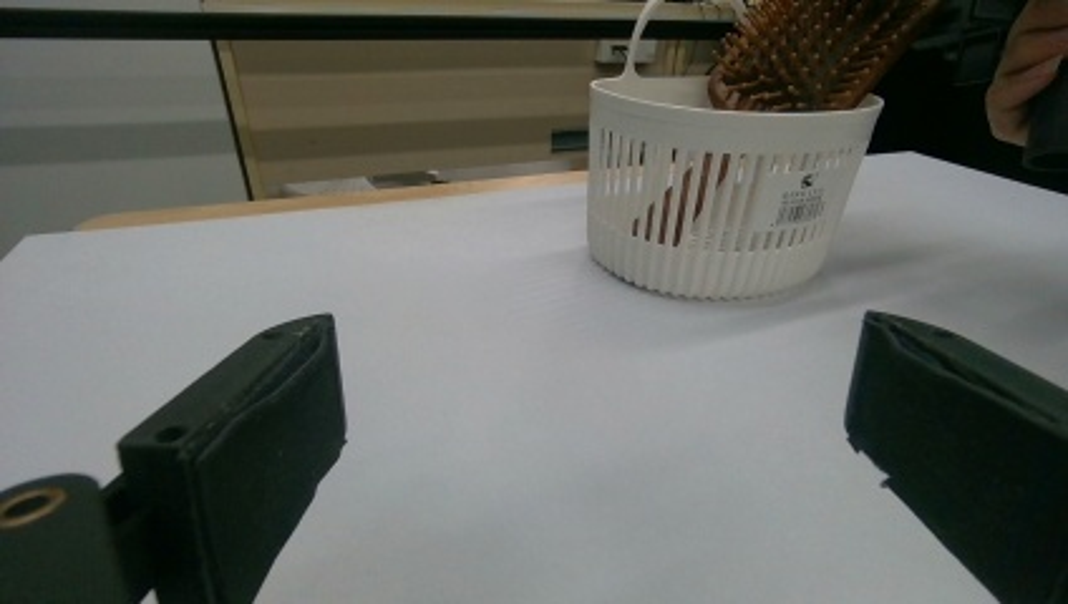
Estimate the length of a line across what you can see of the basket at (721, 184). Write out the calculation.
Real size: about 13.7 cm
Opposite edges: (589, 163), (842, 207)
Size in pixels = sqrt((842 - 589)^2 + (207 - 163)^2) = 257 px
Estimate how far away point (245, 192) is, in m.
1.300
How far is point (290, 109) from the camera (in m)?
1.277
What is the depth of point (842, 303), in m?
0.303
